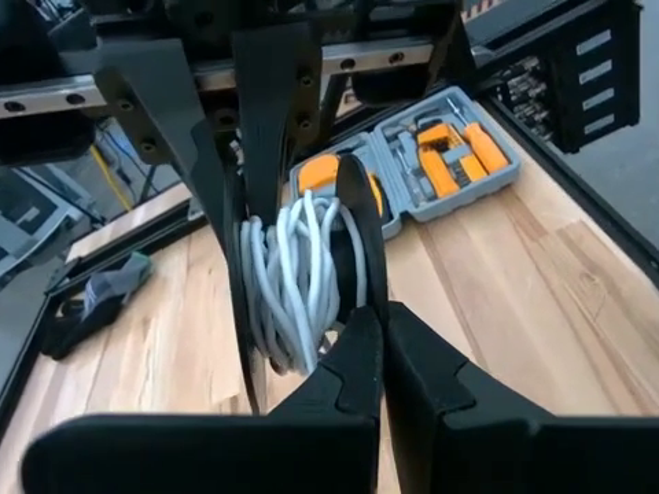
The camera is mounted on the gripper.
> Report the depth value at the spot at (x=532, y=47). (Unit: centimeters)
~59.5 cm.
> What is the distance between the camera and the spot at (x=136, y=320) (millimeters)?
~619 mm.
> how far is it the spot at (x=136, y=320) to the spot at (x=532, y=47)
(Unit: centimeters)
~65.8 cm.
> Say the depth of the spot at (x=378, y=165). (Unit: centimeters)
~54.6 cm.
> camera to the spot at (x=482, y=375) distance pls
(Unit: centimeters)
~6.8 cm.
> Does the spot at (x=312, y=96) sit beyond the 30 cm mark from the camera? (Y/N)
N.
